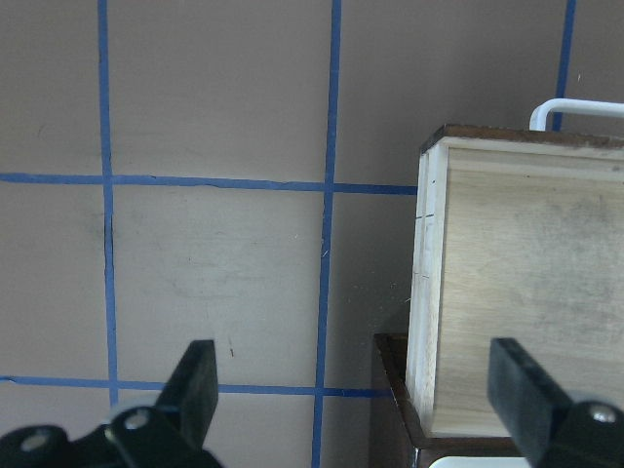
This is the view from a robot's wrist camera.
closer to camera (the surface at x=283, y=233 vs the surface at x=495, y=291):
The surface at x=495, y=291
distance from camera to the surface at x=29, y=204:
19.6 in
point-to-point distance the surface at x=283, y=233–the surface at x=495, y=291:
8.9 in
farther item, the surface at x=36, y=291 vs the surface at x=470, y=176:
The surface at x=36, y=291
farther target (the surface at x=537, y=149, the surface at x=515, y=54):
The surface at x=515, y=54
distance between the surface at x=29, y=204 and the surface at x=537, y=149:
19.9 in
